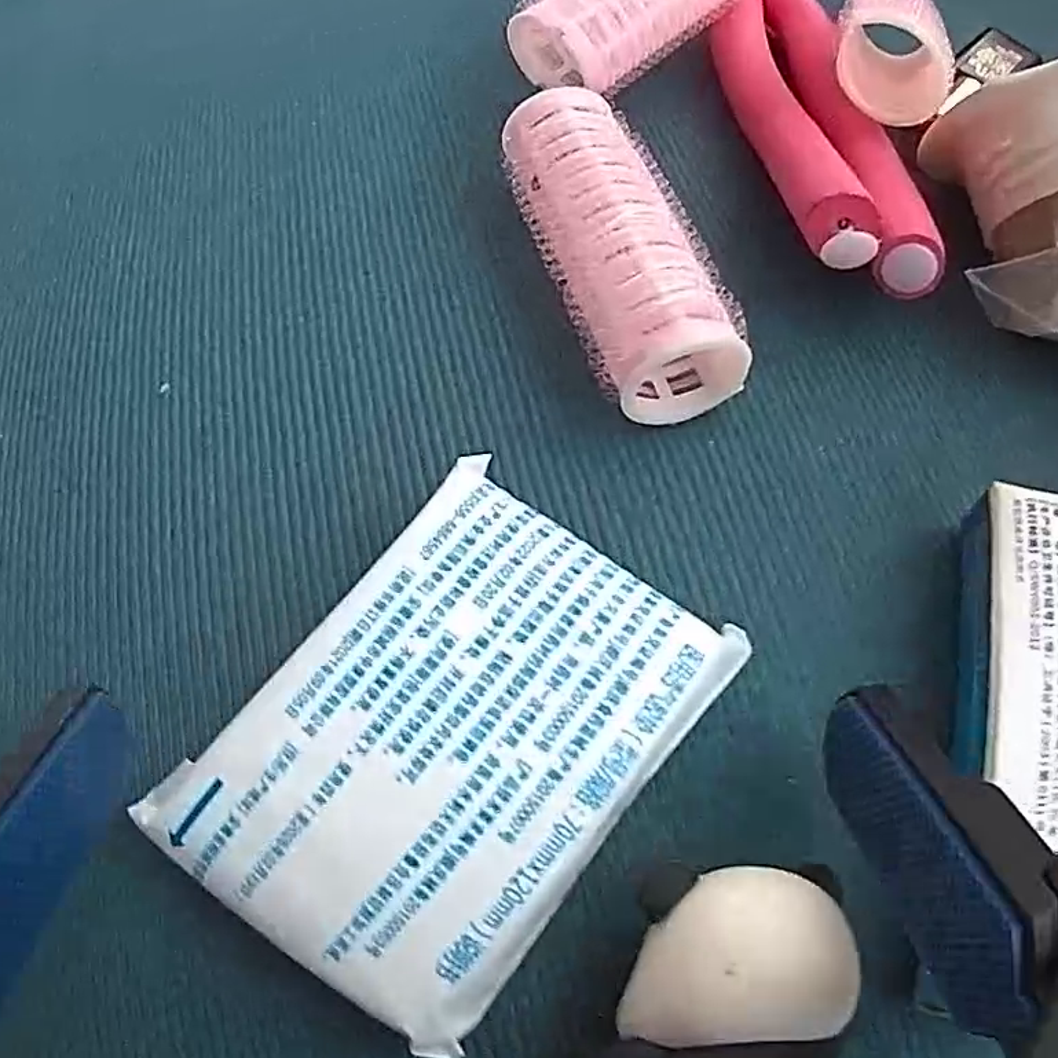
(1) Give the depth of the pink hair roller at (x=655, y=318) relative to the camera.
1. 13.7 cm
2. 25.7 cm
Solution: 1. 13.7 cm
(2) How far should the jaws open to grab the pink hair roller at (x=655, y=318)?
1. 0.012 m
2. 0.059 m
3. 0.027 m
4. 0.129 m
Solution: 3. 0.027 m
